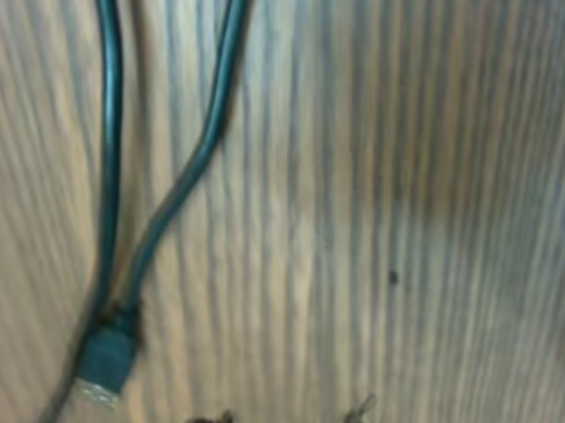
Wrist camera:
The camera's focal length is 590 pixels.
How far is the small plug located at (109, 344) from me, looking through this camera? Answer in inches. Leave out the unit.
8
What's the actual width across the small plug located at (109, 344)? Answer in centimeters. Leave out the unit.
2
